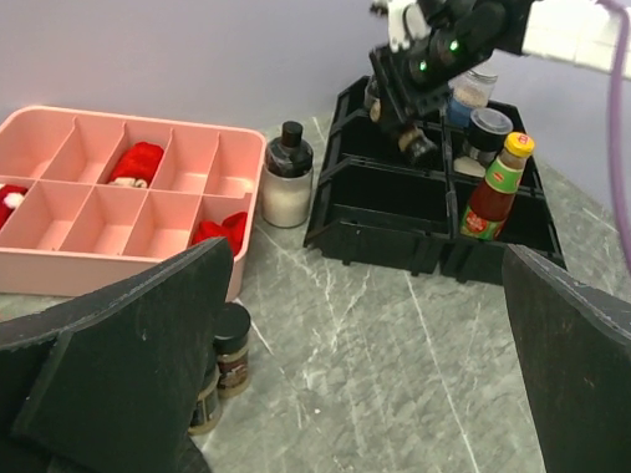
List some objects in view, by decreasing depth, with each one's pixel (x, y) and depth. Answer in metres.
- black storage tray: [371, 207]; 0.700 m
- clear jar black lid: [487, 130]; 0.671 m
- clear plastic jar: [487, 130]; 0.671 m
- red cloth: [141, 162]; 0.601 m
- clear plastic jar: [286, 182]; 0.601 m
- red sauce bottle: [488, 209]; 0.595 m
- clear jar black lid: [288, 154]; 0.585 m
- red cloth: [233, 228]; 0.574 m
- white bottle black cap: [291, 132]; 0.573 m
- clear plastic jar: [233, 324]; 0.416 m

